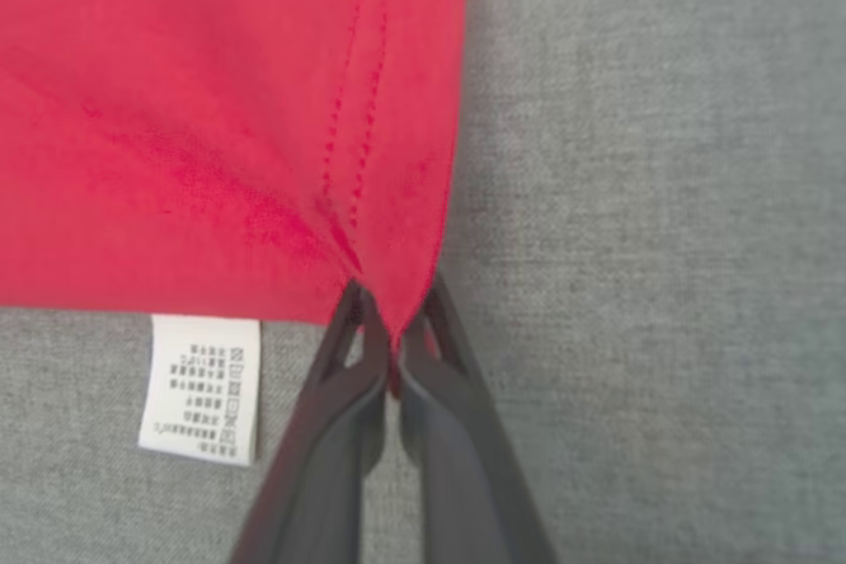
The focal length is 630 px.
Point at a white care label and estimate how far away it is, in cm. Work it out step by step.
Location: (208, 349)
Edges: (195, 456), (211, 317)
Size in pixels = √((211 - 195)² + (456 - 317)²) = 140 px
Actual size ≈ 2.6 cm
Depth = focal length × actual size / size in pixels = 630 × 2.6 / 140 = 11.7 cm
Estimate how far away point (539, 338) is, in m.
0.097
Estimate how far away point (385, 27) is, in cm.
10.7
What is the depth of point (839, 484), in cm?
8.0
